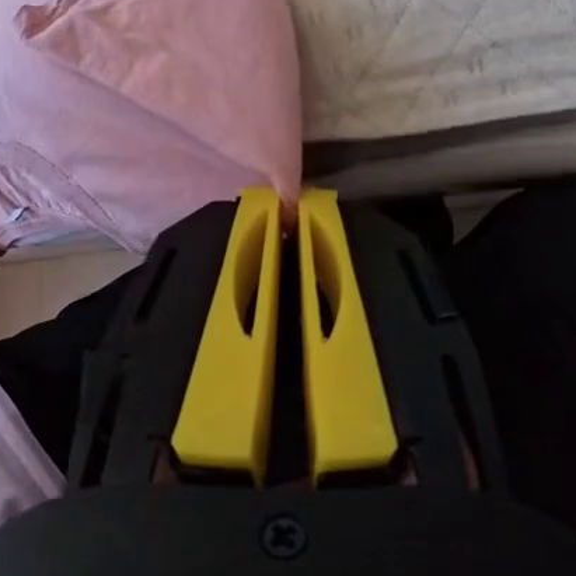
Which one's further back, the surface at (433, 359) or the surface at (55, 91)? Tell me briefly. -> That's the surface at (55, 91).
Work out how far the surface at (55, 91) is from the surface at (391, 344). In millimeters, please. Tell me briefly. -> About 208 millimetres, straight-line.
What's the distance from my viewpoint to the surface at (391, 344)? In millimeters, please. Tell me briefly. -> 76 millimetres.
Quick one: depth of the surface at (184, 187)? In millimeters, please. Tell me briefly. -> Roughly 191 millimetres.
